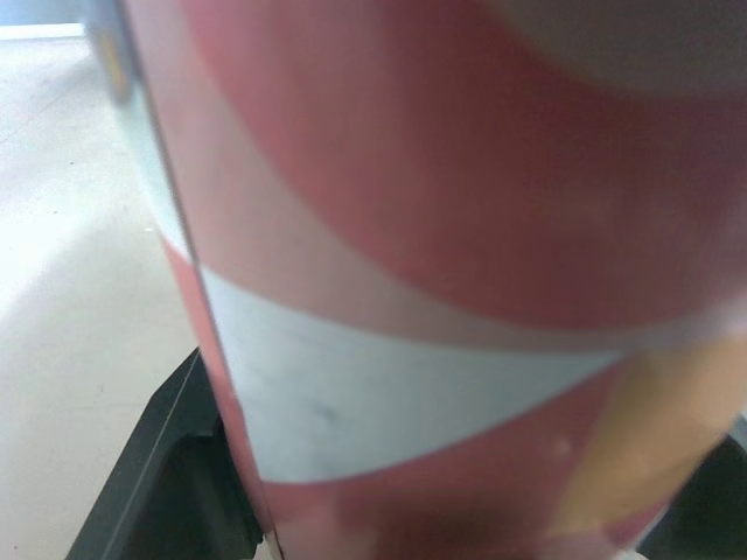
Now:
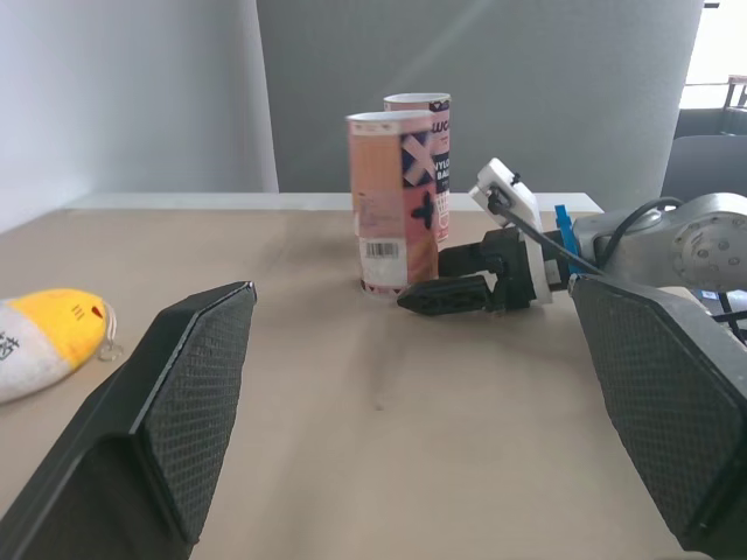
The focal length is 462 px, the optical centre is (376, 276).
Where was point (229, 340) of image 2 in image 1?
on the gripper
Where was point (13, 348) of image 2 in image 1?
out of view
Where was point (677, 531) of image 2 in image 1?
on the gripper
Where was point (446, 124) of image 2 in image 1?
out of view
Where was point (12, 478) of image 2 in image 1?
out of view
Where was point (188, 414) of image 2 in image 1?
on the gripper
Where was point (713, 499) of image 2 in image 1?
on the gripper
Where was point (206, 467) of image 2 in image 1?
on the gripper
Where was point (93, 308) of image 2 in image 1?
out of view
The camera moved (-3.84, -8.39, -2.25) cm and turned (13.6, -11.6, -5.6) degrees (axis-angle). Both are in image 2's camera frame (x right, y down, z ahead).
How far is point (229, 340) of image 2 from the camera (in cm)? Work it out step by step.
Same point in image 1: it moves with the camera, so can't triangulate
Estimated depth ~ 8.3 cm
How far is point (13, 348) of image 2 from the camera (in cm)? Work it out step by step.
Same point in image 1: out of view, so can't triangulate
Estimated depth ~ 26.3 cm
